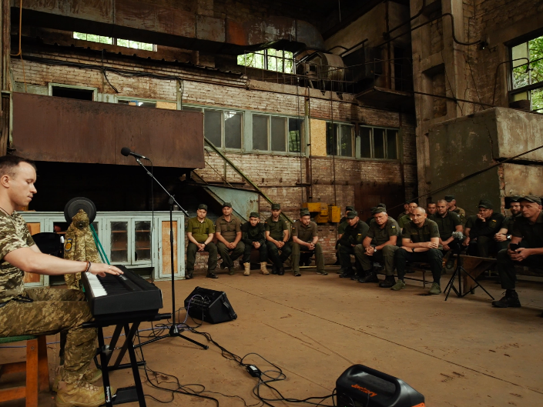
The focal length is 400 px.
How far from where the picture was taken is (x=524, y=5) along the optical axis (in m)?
10.9

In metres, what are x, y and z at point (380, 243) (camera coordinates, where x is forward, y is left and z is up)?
(7.17, -1.97, -0.72)

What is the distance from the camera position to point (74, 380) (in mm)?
2411

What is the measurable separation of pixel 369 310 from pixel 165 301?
2741 millimetres

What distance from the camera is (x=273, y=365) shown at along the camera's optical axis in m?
3.00

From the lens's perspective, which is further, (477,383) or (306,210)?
(306,210)

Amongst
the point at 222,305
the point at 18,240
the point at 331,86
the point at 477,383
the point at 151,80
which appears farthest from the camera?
the point at 331,86

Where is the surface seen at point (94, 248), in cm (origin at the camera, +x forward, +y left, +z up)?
(314, 138, -35)

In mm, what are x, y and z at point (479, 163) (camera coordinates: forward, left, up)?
(8761, -4576, 879)

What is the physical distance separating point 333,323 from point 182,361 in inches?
67.4

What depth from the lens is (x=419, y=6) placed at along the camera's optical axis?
499 inches

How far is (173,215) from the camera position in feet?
25.8

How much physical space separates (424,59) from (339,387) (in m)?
12.8

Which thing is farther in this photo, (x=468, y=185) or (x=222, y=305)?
(x=468, y=185)

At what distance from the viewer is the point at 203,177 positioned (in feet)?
35.7

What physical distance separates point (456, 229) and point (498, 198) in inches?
83.6

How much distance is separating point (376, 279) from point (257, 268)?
3513 mm

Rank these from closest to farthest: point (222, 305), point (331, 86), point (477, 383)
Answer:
point (477, 383) → point (222, 305) → point (331, 86)

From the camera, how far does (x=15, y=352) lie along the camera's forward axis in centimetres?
360

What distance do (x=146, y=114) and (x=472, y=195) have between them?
7343 mm

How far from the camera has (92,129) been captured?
8058mm

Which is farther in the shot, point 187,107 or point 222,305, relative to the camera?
point 187,107

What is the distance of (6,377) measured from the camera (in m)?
2.99
